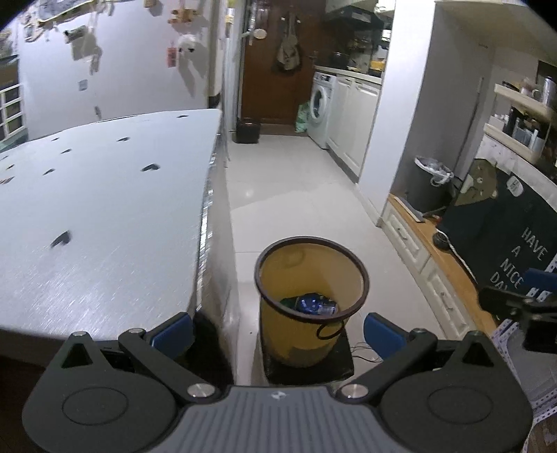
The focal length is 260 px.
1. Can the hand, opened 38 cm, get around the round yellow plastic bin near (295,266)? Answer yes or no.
yes
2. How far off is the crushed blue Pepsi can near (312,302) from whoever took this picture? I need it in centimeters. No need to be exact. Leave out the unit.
68
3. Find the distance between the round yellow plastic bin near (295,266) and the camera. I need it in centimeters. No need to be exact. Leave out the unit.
68
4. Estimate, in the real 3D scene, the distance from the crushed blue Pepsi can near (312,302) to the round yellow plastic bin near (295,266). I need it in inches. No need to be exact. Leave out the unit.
4
